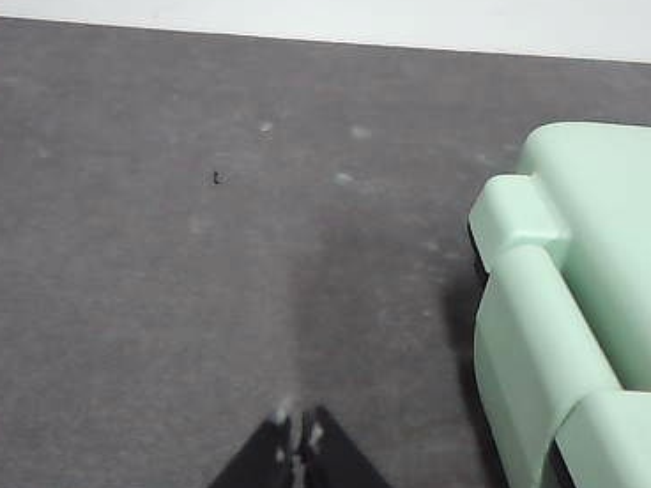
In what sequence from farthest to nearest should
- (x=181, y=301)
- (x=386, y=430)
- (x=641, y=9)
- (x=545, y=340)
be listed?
(x=641, y=9) → (x=181, y=301) → (x=386, y=430) → (x=545, y=340)

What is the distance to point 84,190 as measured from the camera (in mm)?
433

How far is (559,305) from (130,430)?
0.509 ft

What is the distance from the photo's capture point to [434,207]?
1.496 feet

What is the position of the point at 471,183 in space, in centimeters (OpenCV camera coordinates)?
(8.8, -3.7, 48.8)

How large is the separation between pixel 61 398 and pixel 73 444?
0.024 metres

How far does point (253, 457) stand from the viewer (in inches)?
4.00

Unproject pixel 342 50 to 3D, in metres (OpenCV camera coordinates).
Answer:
(0.014, -0.165, 0.684)

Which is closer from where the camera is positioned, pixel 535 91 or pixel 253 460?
pixel 253 460

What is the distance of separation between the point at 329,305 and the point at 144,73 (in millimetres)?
308

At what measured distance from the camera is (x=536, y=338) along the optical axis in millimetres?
245

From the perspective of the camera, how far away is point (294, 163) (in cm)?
48.6

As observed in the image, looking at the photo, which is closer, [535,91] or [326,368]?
[326,368]

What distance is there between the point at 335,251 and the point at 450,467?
0.473 feet

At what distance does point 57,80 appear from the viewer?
1.862 ft

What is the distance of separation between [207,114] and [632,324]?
1.194 ft

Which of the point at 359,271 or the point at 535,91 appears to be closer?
the point at 359,271

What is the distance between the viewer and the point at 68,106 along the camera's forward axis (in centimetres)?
52.8

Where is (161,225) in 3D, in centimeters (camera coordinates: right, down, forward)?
(-8.4, -1.0, 41.0)

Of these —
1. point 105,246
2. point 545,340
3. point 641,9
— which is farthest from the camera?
point 641,9

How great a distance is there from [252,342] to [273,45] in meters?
0.404

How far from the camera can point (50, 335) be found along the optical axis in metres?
0.328

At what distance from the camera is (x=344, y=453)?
0.101m
